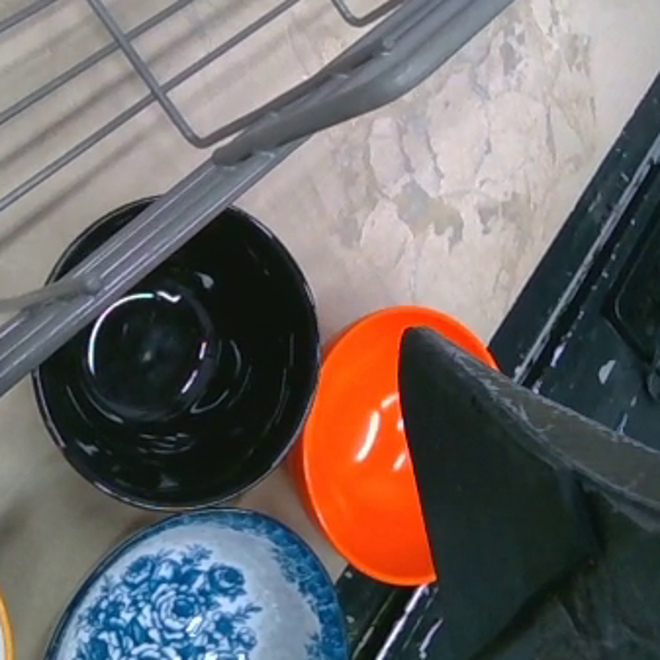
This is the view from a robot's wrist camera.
[INFO] finger-to-glossy black bowl at pixel (175, 402) gap: 168 millimeters.
[INFO] the blue-and-white patterned bowl at pixel (214, 594) depth along approach from fingertips: 13 millimeters.
[INFO] remaining stroke from fingertips to the orange-red bowl at pixel (349, 457): 67 millimeters.
[INFO] lateral gap from the jaws to the orange-red bowl at pixel (349, 457): Right 59 millimeters.
